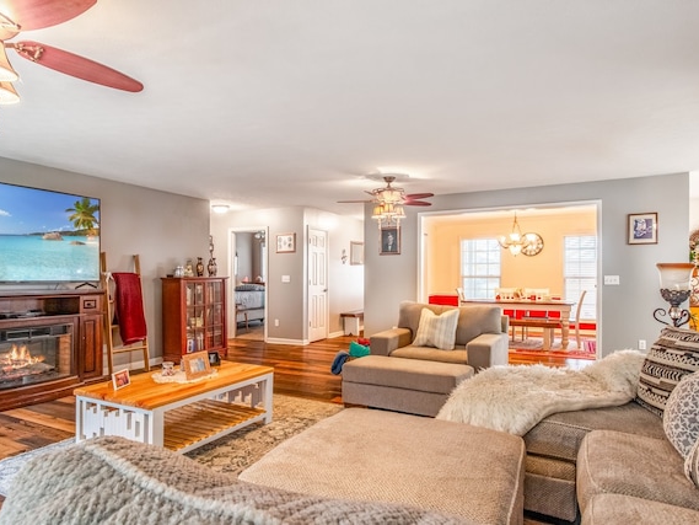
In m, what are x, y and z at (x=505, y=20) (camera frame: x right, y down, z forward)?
(0.69, -1.07, 1.94)

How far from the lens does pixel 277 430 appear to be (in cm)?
329

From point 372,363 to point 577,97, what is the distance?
256cm

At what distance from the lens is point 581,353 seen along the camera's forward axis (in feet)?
21.1

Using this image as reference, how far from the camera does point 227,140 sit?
3.66m

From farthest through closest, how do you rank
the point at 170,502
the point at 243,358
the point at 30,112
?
the point at 243,358, the point at 30,112, the point at 170,502

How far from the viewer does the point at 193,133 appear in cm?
348

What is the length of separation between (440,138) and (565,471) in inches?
100

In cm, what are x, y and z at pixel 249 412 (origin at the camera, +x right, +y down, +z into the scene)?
(-78, 117, 341)

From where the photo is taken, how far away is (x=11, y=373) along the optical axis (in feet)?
13.0

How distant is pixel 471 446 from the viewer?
1.73 meters

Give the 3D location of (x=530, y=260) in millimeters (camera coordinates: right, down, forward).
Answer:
(3819, -52, 9231)

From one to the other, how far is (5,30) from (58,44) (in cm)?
66

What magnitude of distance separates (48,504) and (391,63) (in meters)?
2.34

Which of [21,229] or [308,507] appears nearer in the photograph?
[308,507]

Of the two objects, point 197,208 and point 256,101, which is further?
point 197,208

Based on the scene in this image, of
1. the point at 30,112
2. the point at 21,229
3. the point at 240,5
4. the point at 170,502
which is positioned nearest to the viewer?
the point at 170,502

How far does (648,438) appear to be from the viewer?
74.6 inches

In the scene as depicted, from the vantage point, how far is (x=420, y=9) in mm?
1858

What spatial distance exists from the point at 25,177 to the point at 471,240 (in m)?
8.12

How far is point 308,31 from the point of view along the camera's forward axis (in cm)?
203

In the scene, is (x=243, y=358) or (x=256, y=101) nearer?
(x=256, y=101)

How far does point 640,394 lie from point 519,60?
1906 mm
